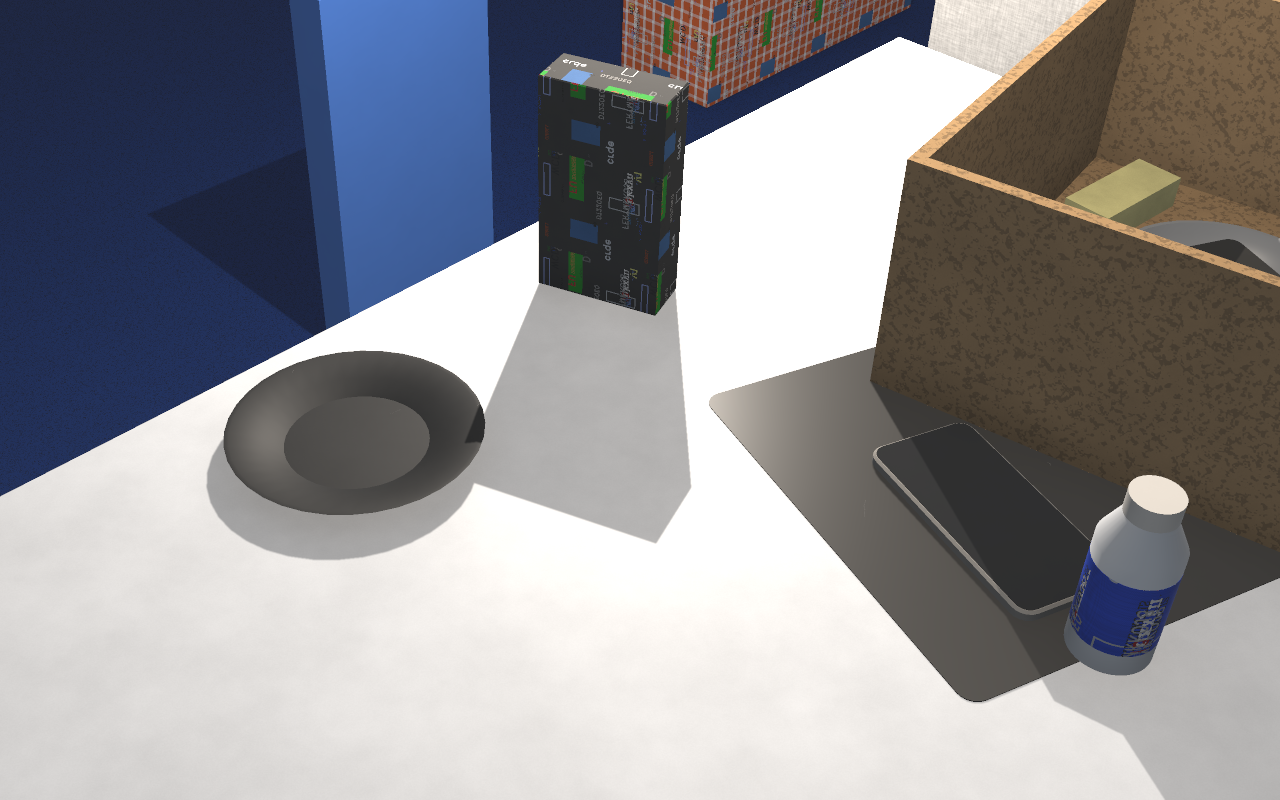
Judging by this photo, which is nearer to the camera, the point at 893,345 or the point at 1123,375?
the point at 1123,375

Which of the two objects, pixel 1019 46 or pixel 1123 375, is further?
pixel 1019 46

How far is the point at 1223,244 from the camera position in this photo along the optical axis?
1085mm

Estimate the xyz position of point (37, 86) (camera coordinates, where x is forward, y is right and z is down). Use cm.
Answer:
(292.0, -116.9, -60.9)

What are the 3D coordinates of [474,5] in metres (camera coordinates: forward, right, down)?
(2.115, -0.233, -0.555)

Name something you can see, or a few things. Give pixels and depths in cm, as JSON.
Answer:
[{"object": "box", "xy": [610, 181], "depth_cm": 101.6}, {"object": "bottle", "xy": [1130, 579], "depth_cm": 77.5}]

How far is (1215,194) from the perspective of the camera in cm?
122.4

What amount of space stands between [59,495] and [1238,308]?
691 millimetres

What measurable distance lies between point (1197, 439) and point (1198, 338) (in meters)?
0.07

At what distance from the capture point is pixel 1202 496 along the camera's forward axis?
0.91 m

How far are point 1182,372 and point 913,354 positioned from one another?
17.5 cm

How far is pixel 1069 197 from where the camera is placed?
1.16 meters

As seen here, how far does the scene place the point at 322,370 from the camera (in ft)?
3.23

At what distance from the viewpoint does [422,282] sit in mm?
1090

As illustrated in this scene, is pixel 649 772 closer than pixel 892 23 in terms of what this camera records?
Yes

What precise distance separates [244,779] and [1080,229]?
547 millimetres

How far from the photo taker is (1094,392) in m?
0.92

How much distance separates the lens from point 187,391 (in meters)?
2.20
